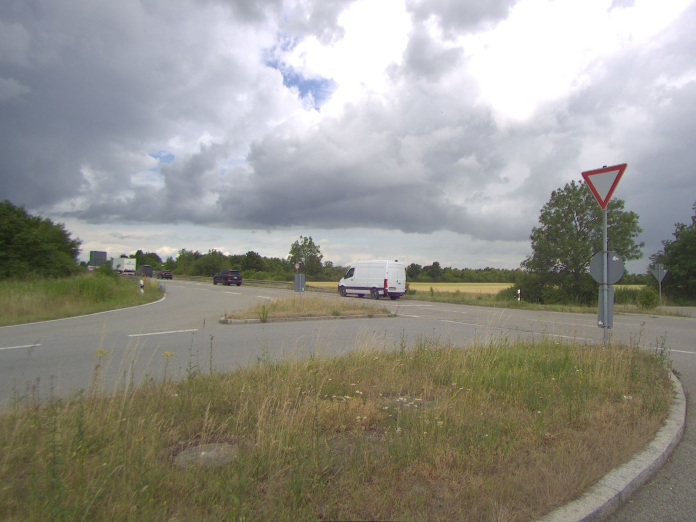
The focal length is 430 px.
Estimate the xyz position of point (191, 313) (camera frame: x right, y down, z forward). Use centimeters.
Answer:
(-495, 161, 1371)

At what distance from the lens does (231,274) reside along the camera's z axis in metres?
48.9

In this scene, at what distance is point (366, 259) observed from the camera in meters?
30.1

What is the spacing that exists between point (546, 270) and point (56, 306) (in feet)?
98.4

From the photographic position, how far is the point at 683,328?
13052 millimetres

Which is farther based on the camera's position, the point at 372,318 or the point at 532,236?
the point at 532,236

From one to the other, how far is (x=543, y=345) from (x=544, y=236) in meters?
27.0

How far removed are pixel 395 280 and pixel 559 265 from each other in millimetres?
13729

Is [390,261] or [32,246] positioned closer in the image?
[390,261]

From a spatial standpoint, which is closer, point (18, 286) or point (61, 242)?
point (18, 286)

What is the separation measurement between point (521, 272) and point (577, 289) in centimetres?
419

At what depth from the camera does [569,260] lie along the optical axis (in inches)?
1093

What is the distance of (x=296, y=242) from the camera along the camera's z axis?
57369mm

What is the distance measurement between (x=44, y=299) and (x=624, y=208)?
1310 inches

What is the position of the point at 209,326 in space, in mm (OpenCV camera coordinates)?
(-3514, 1580, 10950)

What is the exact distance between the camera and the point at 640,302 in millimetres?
25821

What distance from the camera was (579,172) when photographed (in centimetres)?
795

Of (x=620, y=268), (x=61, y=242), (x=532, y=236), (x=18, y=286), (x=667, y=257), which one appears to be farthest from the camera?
(x=667, y=257)

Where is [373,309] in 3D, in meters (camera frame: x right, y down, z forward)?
(0.87, 1.57, 14.59)

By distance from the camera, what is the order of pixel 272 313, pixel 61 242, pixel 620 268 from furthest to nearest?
pixel 61 242 → pixel 620 268 → pixel 272 313

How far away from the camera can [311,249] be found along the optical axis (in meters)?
56.2

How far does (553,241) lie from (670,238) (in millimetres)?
20812

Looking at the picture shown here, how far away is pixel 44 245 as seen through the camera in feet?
109
